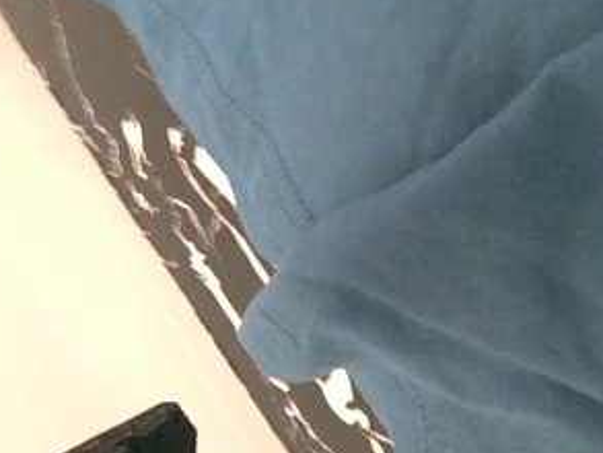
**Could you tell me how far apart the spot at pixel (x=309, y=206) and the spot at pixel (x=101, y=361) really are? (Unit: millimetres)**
about 197 millimetres

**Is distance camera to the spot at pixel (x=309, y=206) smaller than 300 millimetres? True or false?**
true

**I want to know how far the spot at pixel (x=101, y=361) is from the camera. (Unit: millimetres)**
about 352 millimetres

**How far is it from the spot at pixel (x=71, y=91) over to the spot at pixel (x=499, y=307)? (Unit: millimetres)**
about 211 millimetres

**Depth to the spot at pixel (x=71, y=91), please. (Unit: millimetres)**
about 307 millimetres

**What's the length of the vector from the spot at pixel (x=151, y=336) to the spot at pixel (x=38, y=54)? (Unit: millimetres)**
about 117 millimetres

